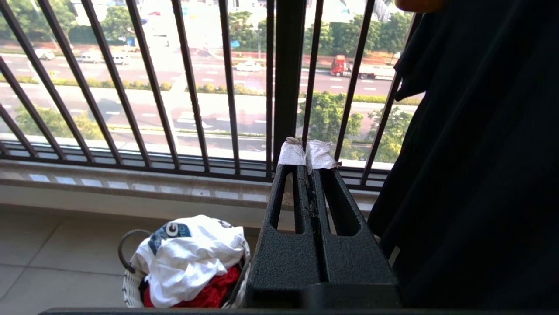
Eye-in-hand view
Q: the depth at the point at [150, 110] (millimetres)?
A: About 1063 millimetres.
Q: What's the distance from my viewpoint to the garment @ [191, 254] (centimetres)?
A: About 83.2 centimetres.
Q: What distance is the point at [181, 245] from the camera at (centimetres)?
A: About 83.8 centimetres.
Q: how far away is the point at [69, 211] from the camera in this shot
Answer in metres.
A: About 1.376 metres.
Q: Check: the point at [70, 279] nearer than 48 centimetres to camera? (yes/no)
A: No.
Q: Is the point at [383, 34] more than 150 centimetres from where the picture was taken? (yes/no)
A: No.
